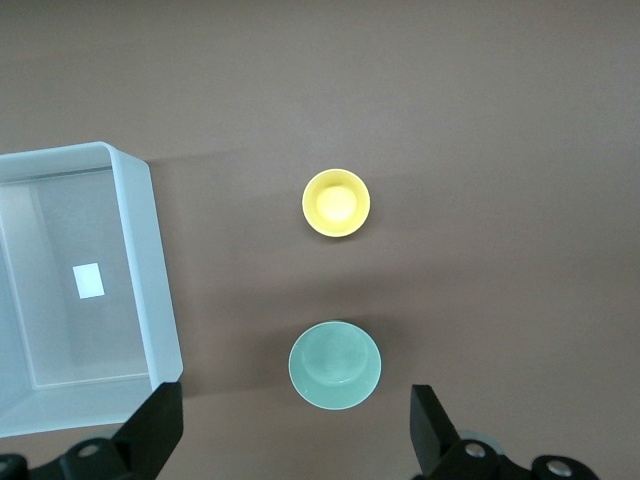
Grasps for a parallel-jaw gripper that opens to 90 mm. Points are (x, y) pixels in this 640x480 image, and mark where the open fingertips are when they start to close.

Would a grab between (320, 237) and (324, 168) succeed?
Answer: Yes

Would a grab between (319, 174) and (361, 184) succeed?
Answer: No

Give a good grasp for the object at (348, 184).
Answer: [[302, 184], [371, 193]]

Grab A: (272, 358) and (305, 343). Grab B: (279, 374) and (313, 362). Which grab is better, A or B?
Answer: B

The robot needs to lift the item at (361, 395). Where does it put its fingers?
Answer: [[350, 368], [362, 407]]

